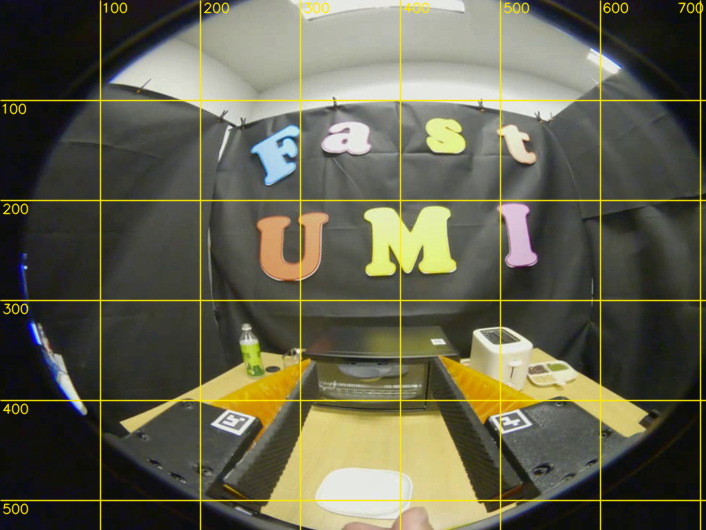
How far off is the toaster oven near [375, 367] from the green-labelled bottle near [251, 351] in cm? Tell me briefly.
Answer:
40.3 centimetres or so.
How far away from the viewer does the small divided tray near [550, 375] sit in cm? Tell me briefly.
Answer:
It's about 42.3 centimetres away.
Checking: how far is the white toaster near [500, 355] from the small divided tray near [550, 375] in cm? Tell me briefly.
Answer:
Just about 26.3 centimetres.
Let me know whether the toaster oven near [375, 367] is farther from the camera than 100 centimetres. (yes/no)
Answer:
No
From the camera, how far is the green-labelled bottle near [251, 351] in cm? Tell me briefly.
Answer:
61.8 centimetres or so.
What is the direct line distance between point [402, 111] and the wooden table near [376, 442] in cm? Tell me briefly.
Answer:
It comes to 143.3 centimetres.
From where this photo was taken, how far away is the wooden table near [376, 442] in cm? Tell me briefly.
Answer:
34.3 centimetres.
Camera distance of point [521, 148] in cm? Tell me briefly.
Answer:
Point [521, 148] sits about 78.4 centimetres away.
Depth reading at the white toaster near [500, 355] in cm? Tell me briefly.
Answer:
The depth is 42.6 centimetres.
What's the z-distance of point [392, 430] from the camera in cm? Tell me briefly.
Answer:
Looks like 38.6 centimetres.
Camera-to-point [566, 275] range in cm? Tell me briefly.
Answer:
It's 71.5 centimetres away.
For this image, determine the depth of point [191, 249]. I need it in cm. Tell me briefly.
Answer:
Somewhere near 81.6 centimetres.
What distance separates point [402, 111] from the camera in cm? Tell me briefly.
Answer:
The camera is 91.8 centimetres from point [402, 111].
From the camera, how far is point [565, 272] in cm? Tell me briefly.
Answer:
It's roughly 71.8 centimetres from the lens.
